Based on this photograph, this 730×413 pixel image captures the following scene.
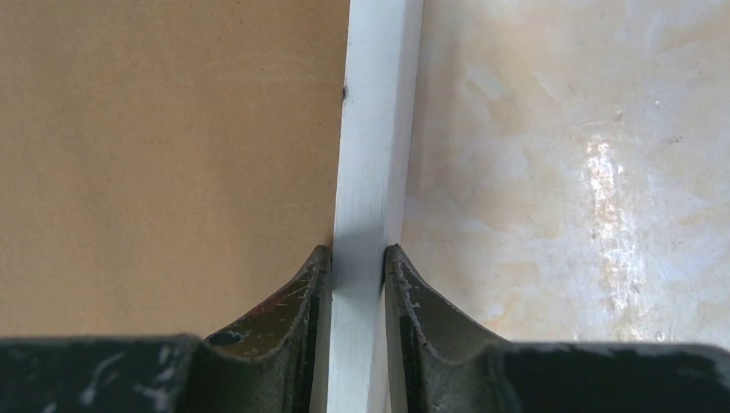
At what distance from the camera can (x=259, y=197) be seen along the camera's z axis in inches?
6.51

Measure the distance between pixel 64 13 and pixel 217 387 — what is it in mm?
207

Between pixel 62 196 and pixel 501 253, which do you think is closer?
pixel 501 253

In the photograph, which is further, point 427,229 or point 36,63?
point 36,63

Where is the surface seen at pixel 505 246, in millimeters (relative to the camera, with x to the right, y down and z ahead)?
(50, 14, 153)

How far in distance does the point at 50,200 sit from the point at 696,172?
0.253m

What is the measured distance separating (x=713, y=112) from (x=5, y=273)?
0.977 ft

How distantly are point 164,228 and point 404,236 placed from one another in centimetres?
10.0

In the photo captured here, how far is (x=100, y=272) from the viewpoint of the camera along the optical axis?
192 millimetres

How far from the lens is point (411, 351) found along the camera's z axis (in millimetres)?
66

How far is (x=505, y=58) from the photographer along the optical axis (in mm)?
143

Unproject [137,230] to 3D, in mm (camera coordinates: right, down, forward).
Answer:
(-96, 10, 183)

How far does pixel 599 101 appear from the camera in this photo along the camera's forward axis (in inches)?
5.38

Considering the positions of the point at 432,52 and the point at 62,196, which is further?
the point at 62,196

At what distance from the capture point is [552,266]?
149 millimetres

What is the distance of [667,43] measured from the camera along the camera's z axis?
128 millimetres

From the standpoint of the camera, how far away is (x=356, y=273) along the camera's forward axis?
0.142 metres
